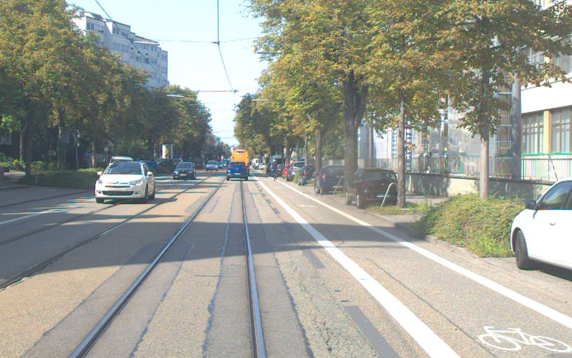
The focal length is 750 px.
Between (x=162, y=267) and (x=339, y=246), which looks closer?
(x=162, y=267)

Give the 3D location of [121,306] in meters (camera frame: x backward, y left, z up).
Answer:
(-8.11, 1.77, -1.31)

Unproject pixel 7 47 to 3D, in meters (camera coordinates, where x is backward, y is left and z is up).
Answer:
(-38.65, 14.53, 6.53)

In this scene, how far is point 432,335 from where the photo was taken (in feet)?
22.3

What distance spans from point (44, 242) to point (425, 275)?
746 centimetres

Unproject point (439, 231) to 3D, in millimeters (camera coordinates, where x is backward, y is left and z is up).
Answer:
(-16018, -3233, -1064)

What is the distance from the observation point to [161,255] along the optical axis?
1242cm

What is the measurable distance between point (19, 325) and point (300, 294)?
317 centimetres

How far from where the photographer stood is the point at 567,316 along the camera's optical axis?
26.7 ft

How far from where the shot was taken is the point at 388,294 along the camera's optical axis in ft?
29.5

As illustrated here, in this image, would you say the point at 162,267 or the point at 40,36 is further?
the point at 40,36

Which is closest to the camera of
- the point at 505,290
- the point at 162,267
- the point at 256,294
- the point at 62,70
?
the point at 256,294

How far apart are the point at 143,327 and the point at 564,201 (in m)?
6.68

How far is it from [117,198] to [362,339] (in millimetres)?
21750

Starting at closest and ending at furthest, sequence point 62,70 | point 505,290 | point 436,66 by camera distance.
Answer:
point 505,290 → point 436,66 → point 62,70

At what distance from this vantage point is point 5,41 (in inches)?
1633

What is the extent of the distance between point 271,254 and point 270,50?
36.7 meters

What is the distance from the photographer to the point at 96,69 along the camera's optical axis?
42238 millimetres

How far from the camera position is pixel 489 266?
40.5 feet

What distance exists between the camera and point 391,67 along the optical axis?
71.4 ft

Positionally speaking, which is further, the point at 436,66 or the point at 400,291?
the point at 436,66

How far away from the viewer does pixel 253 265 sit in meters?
11.8

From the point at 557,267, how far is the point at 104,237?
28.3ft
